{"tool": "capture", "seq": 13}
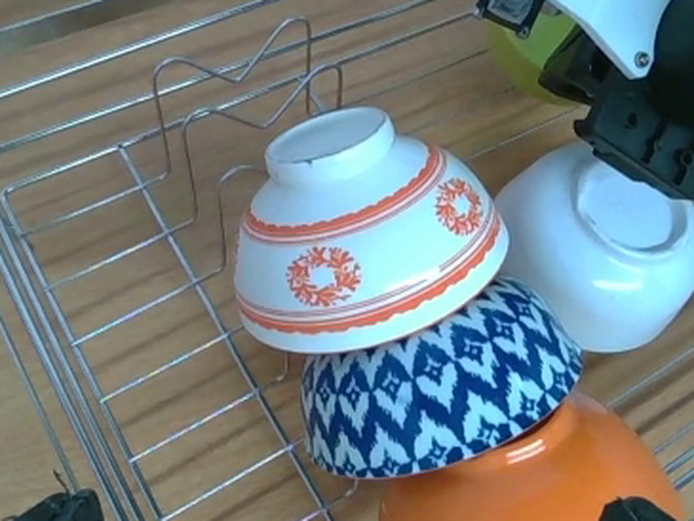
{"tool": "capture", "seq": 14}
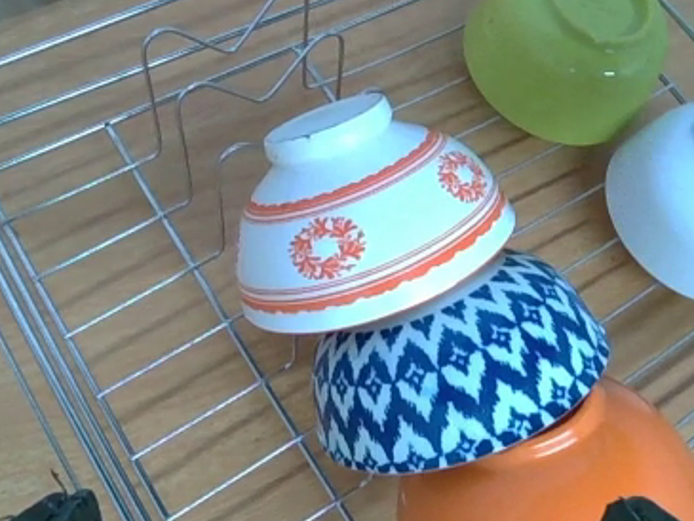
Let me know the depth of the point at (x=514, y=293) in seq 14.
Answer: about 249mm
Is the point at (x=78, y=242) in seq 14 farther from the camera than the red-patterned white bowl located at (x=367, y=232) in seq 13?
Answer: yes
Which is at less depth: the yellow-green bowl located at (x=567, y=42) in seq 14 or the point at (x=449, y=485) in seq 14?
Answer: the point at (x=449, y=485) in seq 14
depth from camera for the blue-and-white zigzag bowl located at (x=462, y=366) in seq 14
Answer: about 236mm
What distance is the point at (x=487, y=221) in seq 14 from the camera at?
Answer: about 248mm
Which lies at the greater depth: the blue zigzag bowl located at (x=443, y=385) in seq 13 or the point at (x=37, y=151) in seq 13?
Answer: the point at (x=37, y=151) in seq 13
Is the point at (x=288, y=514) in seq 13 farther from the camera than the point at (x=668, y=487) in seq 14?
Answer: yes
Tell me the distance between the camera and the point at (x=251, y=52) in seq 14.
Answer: about 420mm
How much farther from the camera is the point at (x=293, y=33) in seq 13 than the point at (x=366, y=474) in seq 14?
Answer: 127mm
